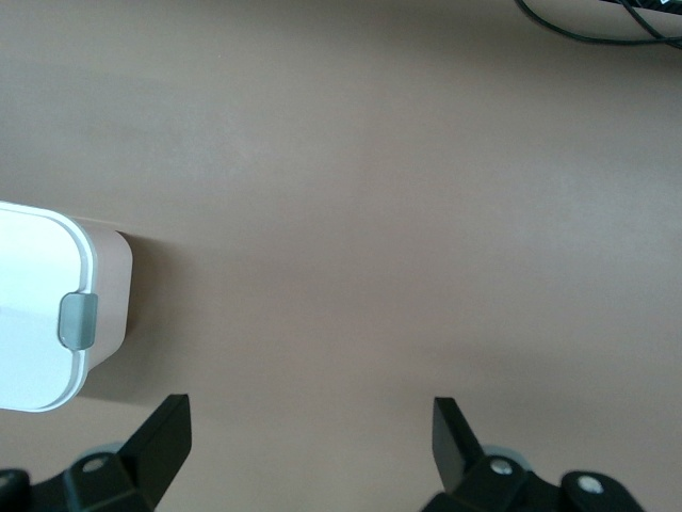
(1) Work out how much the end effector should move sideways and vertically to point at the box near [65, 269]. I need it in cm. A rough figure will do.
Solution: It needs 30 centimeters left and 1 centimeter up.
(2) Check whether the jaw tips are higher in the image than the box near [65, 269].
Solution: No.
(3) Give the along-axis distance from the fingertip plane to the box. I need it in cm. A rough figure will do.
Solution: Looks like 30 centimeters.
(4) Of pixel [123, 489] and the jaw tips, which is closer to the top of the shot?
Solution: The jaw tips are nearer the top of the shot than pixel [123, 489].
